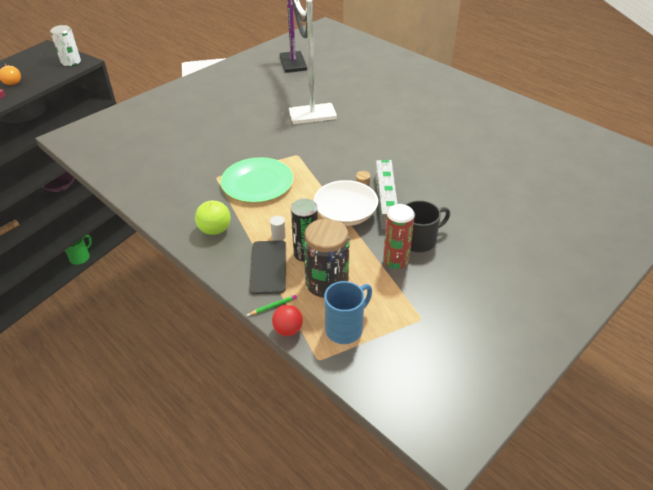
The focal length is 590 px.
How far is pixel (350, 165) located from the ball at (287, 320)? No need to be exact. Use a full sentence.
The ball at (287, 320) lies at a distance from pixel (350, 165) of about 2 ft.

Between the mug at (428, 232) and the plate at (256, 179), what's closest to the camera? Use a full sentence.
Of the plate at (256, 179) and the mug at (428, 232), the one nearer the lens is the mug.

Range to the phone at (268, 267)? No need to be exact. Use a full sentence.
The distance between the lens and the phone at (268, 267) is 4 ft.

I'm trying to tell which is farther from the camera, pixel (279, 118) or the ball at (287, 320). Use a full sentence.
Measured from the camera, the farther of pixel (279, 118) and the ball at (287, 320) is pixel (279, 118).

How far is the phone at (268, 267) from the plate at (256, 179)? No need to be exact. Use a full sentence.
Measured in 3D, the distance from the phone at (268, 267) to the plate at (256, 179) is 1 ft.

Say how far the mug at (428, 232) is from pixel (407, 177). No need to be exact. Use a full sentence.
As the crow flies, the mug at (428, 232) to pixel (407, 177) is 1 ft.

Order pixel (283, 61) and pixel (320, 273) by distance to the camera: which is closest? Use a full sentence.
Of pixel (283, 61) and pixel (320, 273), the shallower in depth is pixel (320, 273).

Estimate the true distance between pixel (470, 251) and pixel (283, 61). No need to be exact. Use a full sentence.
In the real scene, pixel (470, 251) and pixel (283, 61) are separated by 3 ft, point to point.

